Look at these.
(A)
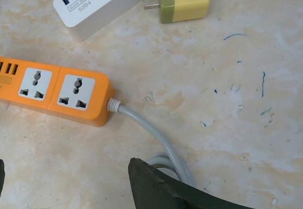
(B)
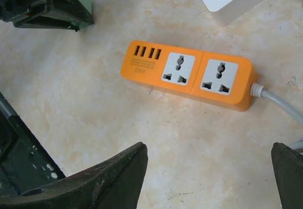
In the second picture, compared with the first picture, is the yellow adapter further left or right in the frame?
right
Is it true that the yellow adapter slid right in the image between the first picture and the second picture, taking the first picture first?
yes
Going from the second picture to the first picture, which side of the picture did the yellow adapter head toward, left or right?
left
